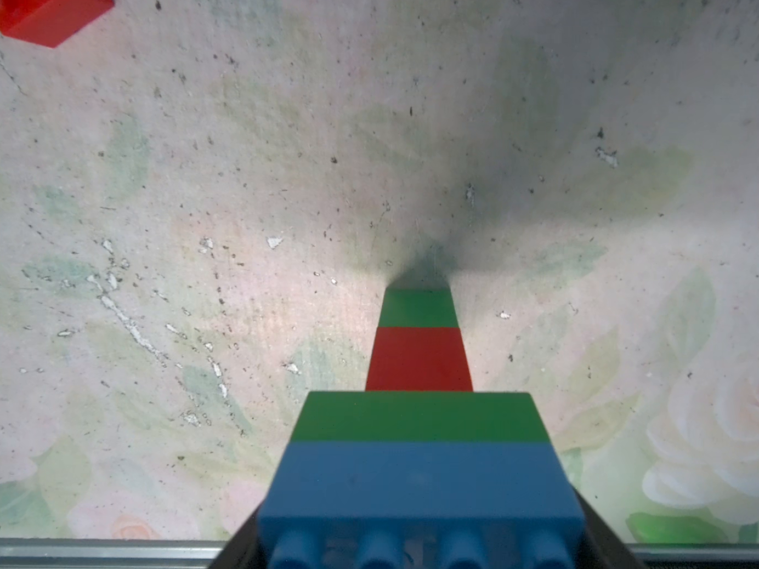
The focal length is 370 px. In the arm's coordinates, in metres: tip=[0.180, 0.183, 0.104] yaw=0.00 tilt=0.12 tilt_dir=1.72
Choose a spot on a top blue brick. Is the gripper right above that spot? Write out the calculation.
Top blue brick: pixel (420, 482)
Going straight down, the gripper lands at: (416, 326)
Gap right in the picture ≈ 0.002 m
Gap up in the picture ≈ 0.024 m (measured parallel to the ground, though from here the point appears below the landing spot)
Picture right, in the arm's axes = (cos(yaw), sin(yaw)) = (cos(0.00), sin(0.00)) = (1.000, 0.000)
Picture up, in the arm's axes = (-sin(yaw), cos(yaw)) = (0.000, 1.000)
Move = gap right × picture right + gap up × picture up = 0.002 × (1.000, 0.000) + 0.024 × (0.000, 1.000) = (0.002, 0.024) m
Target = tip + move = (0.180, 0.183) + (0.002, 0.024) = (0.182, 0.207) m
Distance to move = √(0.002² + 0.024²) = 0.024 m
Lined up (within 0.02 m)? 0.024 ≥ 0.02, so no
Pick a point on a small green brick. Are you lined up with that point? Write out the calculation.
Small green brick: pixel (418, 308)
Going straight down, the gripper lands at: (416, 326)
Gap right in the picture ≈ 0.001 m
Gap up in the picture ≈ 0.018 m
Picture right, in the arm's axes = (cos(yaw), sin(yaw)) = (cos(0.00), sin(0.00)) = (1.000, 0.000)
Picture up, in the arm's axes = (-sin(yaw), cos(yaw)) = (0.000, 1.000)
Move = gap right × picture right + gap up × picture up = 0.001 × (1.000, 0.000) + 0.018 × (0.000, 1.000) = (0.001, 0.018) m
Target = tip + move = (0.180, 0.183) + (0.001, 0.018) = (0.181, 0.201) m
Distance to move = √(0.001² + 0.018²) = 0.018 m
Lined up (within 0.02 m)? 0.018 < 0.02, so yes
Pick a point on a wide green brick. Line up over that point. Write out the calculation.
Wide green brick: pixel (420, 416)
Going straight down, the gripper lands at: (416, 326)
Gap right in the picture ≈ 0.002 m
Gap up in the picture ≈ 0.025 m (measured parallel to the ground, though from here the point appears below the landing spot)
Picture right, in the arm's axes = (cos(yaw), sin(yaw)) = (cos(0.00), sin(0.00)) = (1.000, 0.000)
Picture up, in the arm's axes = (-sin(yaw), cos(yaw)) = (0.000, 1.000)
Move = gap right × picture right + gap up × picture up = 0.002 × (1.000, 0.000) + 0.025 × (0.000, 1.000) = (0.002, 0.025) m
Target = tip + move = (0.180, 0.183) + (0.002, 0.025) = (0.182, 0.208) m
Distance to move = √(0.002² + 0.025²) = 0.025 m
Lined up before the move (within 0.02 m)? 0.025 ≥ 0.02, so no
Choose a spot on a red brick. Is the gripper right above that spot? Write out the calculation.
Red brick: pixel (420, 359)
Going straight down, the gripper lands at: (416, 326)
Gap right in the picture ≈ 0.002 m
Gap up in the picture ≈ 0.017 m (measured parallel to the ground, though from here the point appears below the landing spot)
Picture right, in the arm's axes = (cos(yaw), sin(yaw)) = (cos(0.00), sin(0.00)) = (1.000, 0.000)
Picture up, in the arm's axes = (-sin(yaw), cos(yaw)) = (0.000, 1.000)
Move = gap right × picture right + gap up × picture up = 0.002 × (1.000, 0.000) + 0.017 × (0.000, 1.000) = (0.002, 0.017) m
Target = tip + move = (0.180, 0.183) + (0.002, 0.017) = (0.182, 0.200) m
Distance to move = √(0.002² + 0.017²) = 0.017 m
Lined up (within 0.02 m)? 0.017 < 0.02, so yes
